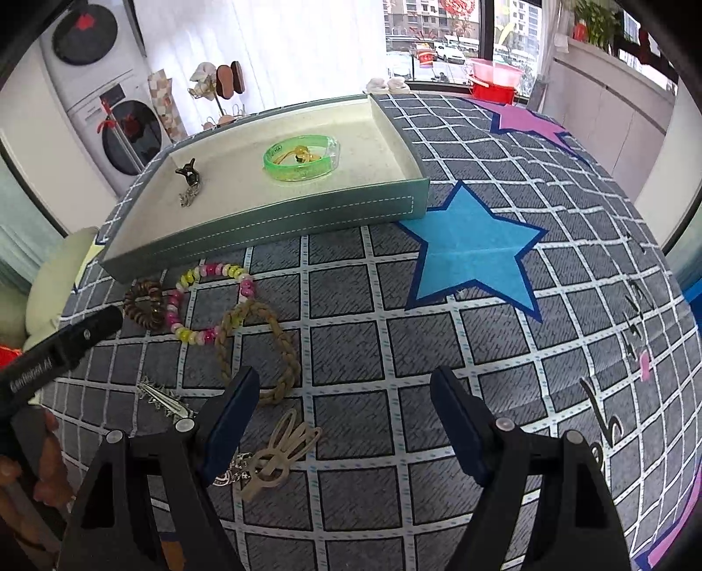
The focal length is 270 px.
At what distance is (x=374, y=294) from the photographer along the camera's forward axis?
0.159 meters

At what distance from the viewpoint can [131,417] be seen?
0.132 m

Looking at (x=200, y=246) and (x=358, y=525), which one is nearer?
(x=358, y=525)

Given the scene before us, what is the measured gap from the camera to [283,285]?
0.170 meters

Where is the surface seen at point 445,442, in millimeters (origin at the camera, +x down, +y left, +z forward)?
(69, -49, 111)

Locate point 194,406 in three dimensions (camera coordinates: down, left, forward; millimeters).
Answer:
(64, 89, 135)

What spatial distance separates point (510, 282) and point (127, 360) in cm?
28.3

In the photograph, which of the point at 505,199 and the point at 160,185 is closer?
the point at 505,199

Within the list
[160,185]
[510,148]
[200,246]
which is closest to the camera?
[200,246]

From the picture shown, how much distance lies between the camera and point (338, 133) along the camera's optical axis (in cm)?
27.0

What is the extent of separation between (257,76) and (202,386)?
190.2 cm

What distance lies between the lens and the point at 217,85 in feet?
3.626

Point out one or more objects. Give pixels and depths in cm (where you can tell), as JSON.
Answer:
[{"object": "checked cloth", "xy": [395, 352], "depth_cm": 13.9}, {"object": "green bangle", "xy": [302, 158]}, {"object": "tray", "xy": [281, 220], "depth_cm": 17.3}]

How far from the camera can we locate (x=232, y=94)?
1.191 m

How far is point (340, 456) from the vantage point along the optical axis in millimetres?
115

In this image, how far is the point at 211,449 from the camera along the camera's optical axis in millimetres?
63

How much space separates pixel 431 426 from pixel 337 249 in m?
0.124

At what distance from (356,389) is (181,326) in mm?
123
